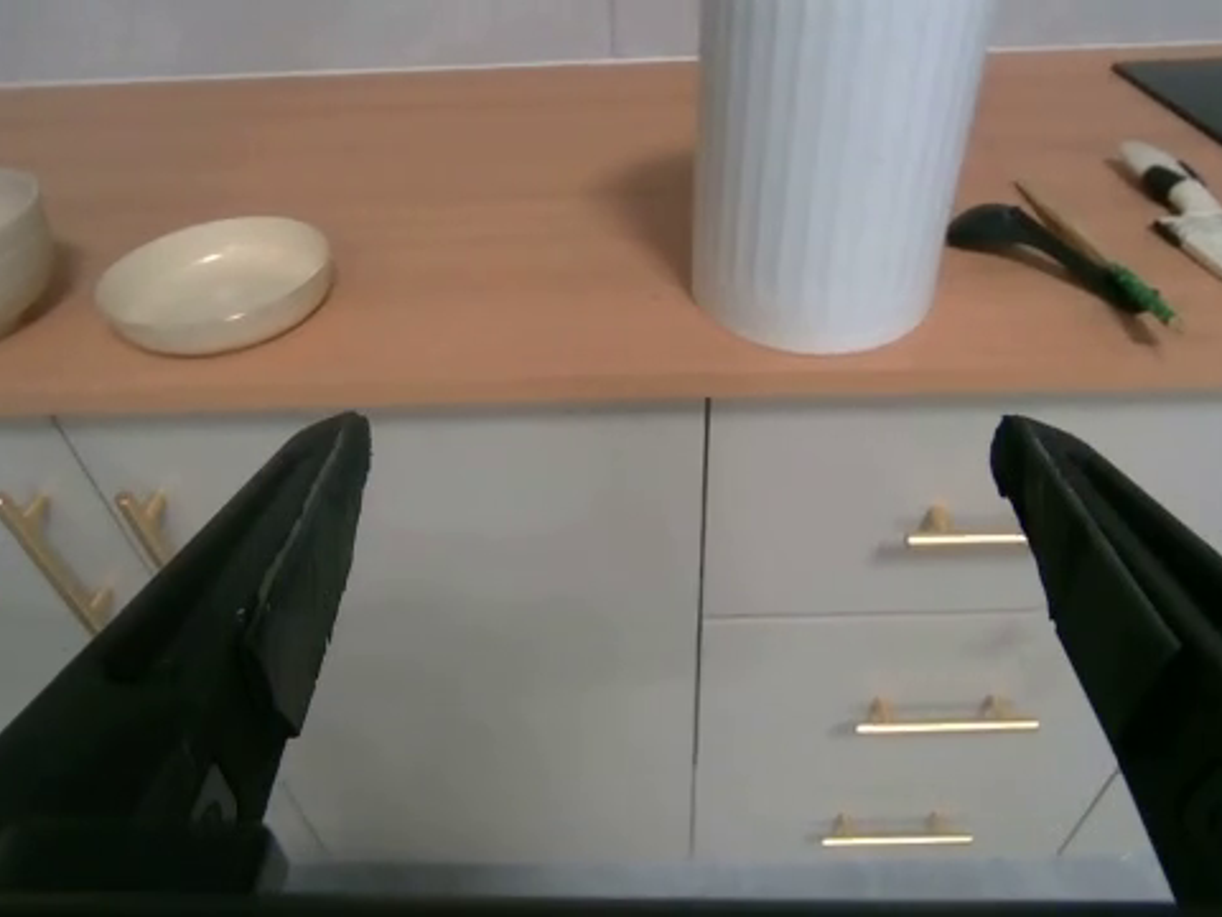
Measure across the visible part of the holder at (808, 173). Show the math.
Real size ≈ 12.2 cm
Edge pixels: (697, 169), (959, 179)
Size in pixels = √((959 − 697)² + (179 − 169)²) = 262 px
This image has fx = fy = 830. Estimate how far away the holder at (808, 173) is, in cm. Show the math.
Depth = focal length × real size / size in pixels = 830 × 12.2 / 262 = 38.6 cm
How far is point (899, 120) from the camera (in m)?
0.35
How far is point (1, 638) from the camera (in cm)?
57.6
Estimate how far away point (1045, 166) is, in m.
0.59
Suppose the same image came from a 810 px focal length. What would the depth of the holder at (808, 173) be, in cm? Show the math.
Depth = focal length × real size / size in pixels = 810 × 12.2 / 262 = 37.7 cm
